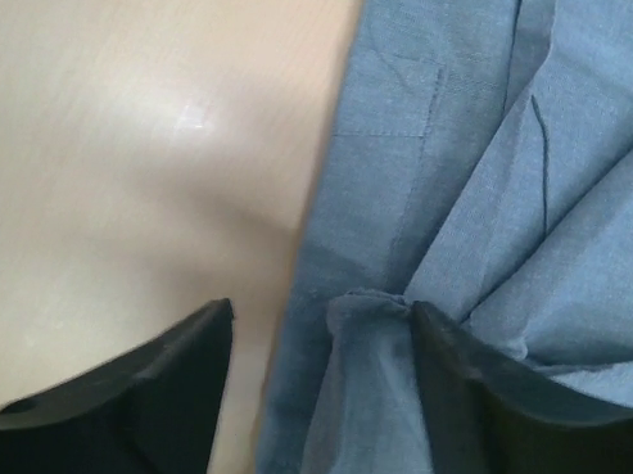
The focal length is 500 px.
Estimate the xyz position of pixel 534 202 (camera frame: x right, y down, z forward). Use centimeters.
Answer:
(7.5, -1.2, 16.9)

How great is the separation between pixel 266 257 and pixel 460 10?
102 millimetres

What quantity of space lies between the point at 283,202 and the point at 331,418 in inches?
2.84

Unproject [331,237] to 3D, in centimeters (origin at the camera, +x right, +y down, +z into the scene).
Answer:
(0.5, 0.0, 16.8)

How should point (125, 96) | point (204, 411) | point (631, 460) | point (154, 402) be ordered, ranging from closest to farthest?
point (631, 460), point (154, 402), point (204, 411), point (125, 96)

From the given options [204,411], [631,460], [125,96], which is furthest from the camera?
[125,96]

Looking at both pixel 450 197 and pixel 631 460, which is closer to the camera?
pixel 631 460

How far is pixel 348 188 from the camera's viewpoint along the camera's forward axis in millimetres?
166

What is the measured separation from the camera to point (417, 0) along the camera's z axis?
6.34 inches

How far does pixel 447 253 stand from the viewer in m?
0.165

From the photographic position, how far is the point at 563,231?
16.5 centimetres

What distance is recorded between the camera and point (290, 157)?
0.537 ft

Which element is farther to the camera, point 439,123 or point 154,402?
point 439,123

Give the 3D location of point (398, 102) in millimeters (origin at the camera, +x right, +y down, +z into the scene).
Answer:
(27, -44, 165)

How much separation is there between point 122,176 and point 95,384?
86 millimetres

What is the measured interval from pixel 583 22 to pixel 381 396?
0.144 meters

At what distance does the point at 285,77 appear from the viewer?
160 mm

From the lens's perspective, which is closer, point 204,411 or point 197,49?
point 204,411

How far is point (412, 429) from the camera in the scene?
163 mm

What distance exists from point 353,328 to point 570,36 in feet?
0.406

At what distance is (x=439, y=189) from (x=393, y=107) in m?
0.031

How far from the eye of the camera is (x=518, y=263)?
0.168 metres

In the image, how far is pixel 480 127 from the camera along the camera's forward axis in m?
0.167
